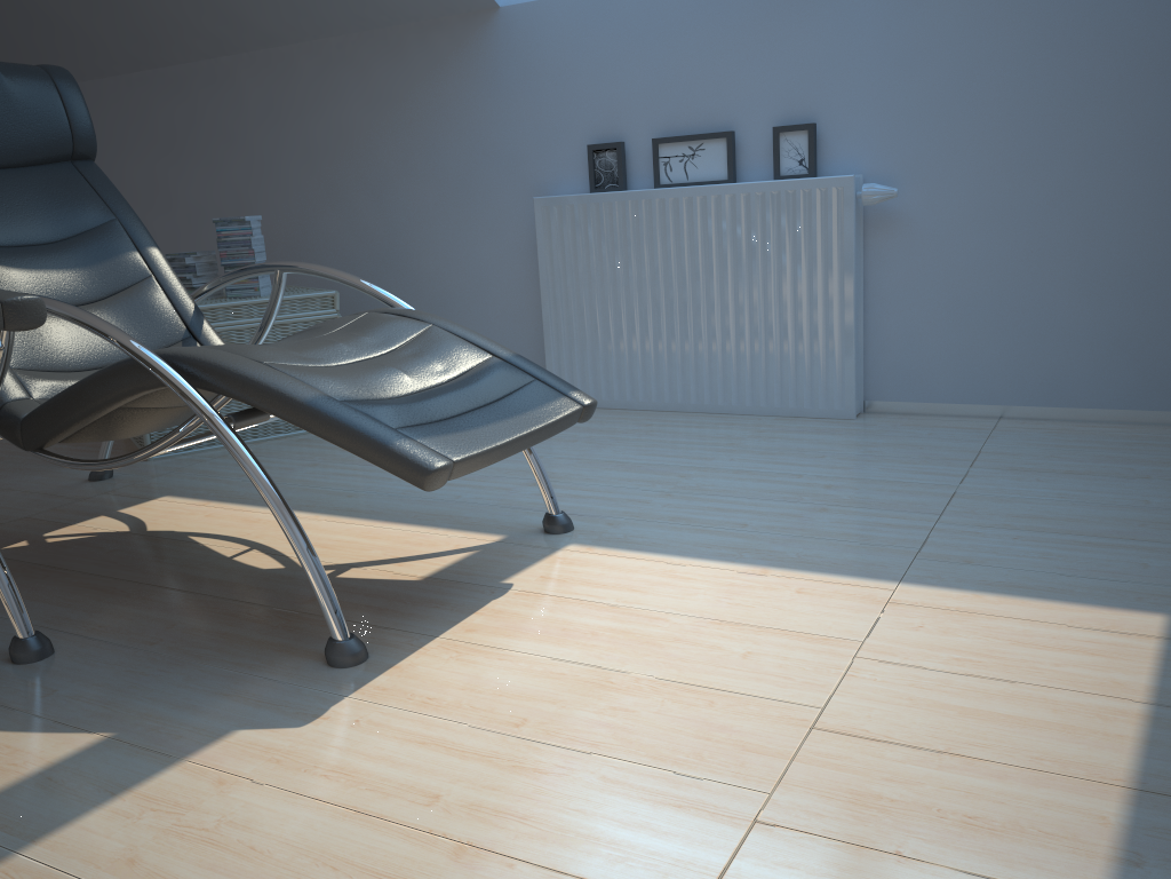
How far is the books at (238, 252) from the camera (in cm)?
377.9
